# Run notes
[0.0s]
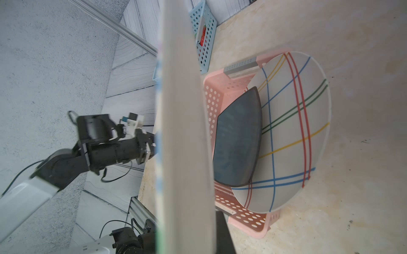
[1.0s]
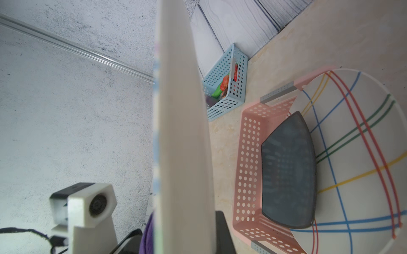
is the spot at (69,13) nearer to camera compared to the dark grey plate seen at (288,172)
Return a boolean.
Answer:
false
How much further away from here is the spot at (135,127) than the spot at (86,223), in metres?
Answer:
0.548 metres
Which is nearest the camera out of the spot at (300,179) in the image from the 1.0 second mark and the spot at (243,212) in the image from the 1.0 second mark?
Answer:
the spot at (300,179) in the image from the 1.0 second mark
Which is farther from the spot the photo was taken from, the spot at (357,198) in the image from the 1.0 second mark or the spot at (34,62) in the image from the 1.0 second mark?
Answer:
the spot at (34,62) in the image from the 1.0 second mark
